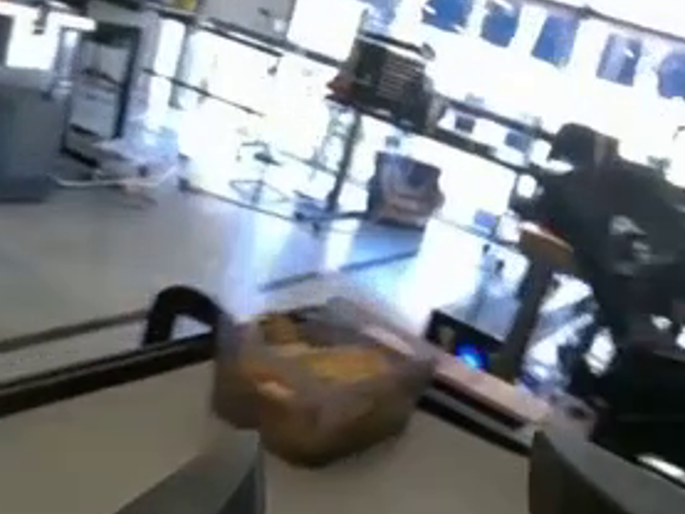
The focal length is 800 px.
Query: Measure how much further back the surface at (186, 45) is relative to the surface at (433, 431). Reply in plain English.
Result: In this image, the surface at (186, 45) is behind the surface at (433, 431) by roughly 381 centimeters.
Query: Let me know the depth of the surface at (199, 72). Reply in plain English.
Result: From the lens, the surface at (199, 72) is about 463 centimeters away.
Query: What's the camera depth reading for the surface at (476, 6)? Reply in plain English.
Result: The surface at (476, 6) sits 441 centimeters from the camera.
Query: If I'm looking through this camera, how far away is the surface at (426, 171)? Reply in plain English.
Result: The photo places the surface at (426, 171) at a depth of 451 centimeters.
